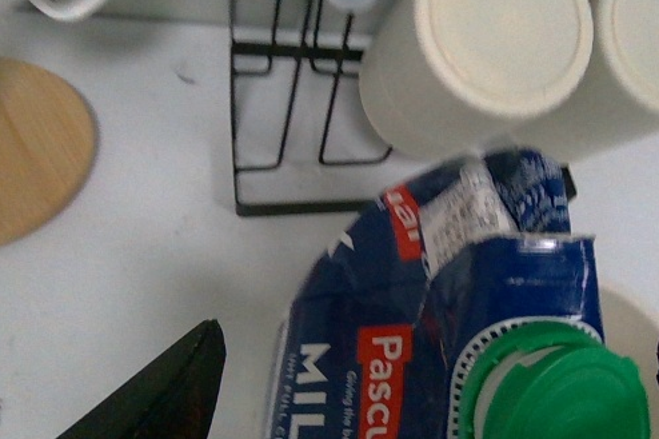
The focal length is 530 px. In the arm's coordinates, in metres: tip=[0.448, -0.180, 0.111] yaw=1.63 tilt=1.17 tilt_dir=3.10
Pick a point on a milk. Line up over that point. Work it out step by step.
Milk: at (358, 407)
Spot straight below the gripper: (429, 325)
Error right in the image ≈ -0.002 m
Error up in the image ≈ -0.001 m
Image right, in the arm's axes = (cos(yaw), sin(yaw)) = (cos(1.63), sin(1.63)) = (-0.059, 0.998)
Image up, in the arm's axes = (-sin(yaw), cos(yaw)) = (-0.998, -0.059)
Move = error right × image right + error up × image up = -0.002 × (-0.059, 0.998) + (-0.001) × (-0.998, -0.059) = (0.001, -0.002) m
Target = tip + move = (0.448, -0.180) + (0.001, -0.002) = (0.449, -0.182) m
Length of the move = √(0.001² + (-0.002)²) = 0.002 m
Lined up already (within 0.02 m)? 0.002 < 0.02, so yes
